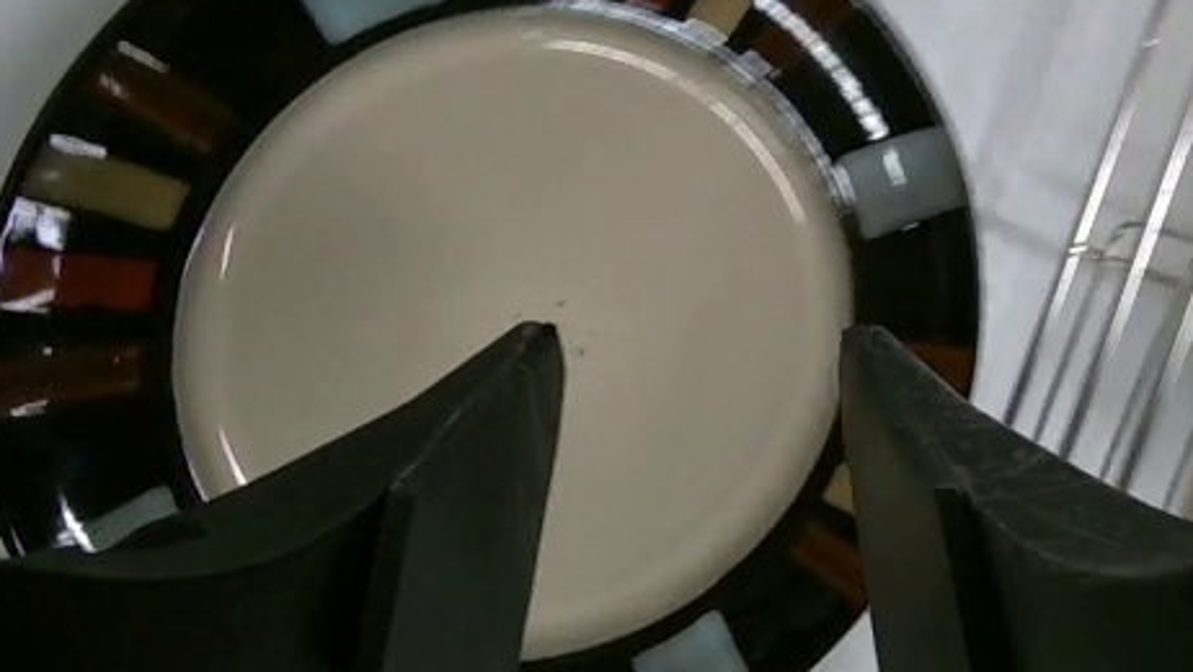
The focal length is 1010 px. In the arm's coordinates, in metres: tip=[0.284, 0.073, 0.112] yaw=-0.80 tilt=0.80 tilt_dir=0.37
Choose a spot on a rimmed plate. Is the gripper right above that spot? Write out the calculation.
Rimmed plate: at (497, 295)
Where the gripper would land: (558, 237)
Error right in the image ≈ -0.015 m
Error up in the image ≈ -0.014 m
Image right, in the arm's axes = (cos(yaw), sin(yaw)) = (cos(-0.80), sin(-0.80)) = (0.697, -0.717)
Image up, in the arm's axes = (-sin(yaw), cos(yaw)) = (0.717, 0.697)
Move = error right · image right + error up · image up = -0.015 · (0.697, -0.717) + (-0.014) · (0.717, 0.697) = (-0.020, 0.001) m
New position = tip + move = (0.284, 0.073) + (-0.020, 0.001) = (0.264, 0.074) m
Length of the move = √((-0.020)² + 0.001²) = 0.02002 m
Lined up (within 0.02 m)? 0.02002 ≥ 0.02, so no
